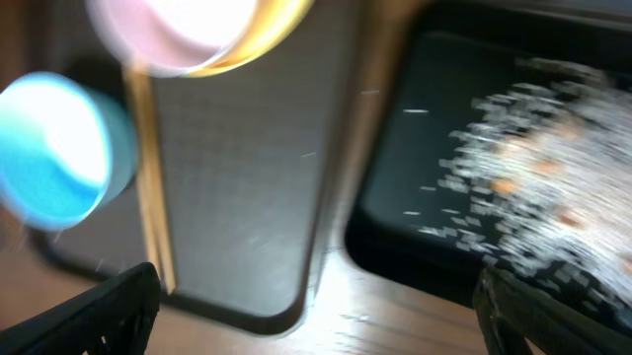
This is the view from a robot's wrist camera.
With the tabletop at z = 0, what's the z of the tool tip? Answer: 16.9 cm
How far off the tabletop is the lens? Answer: 25.5 cm
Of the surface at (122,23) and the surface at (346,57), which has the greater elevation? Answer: The surface at (122,23)
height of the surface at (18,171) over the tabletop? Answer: 3.5 cm
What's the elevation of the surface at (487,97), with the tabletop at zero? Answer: 0.0 cm
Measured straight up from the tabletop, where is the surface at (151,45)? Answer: 3.0 cm
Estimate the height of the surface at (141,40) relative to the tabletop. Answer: 3.3 cm
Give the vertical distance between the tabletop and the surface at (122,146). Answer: 2.0 cm
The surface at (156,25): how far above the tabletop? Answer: 1.7 cm
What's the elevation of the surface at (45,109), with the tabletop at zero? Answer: 2.3 cm
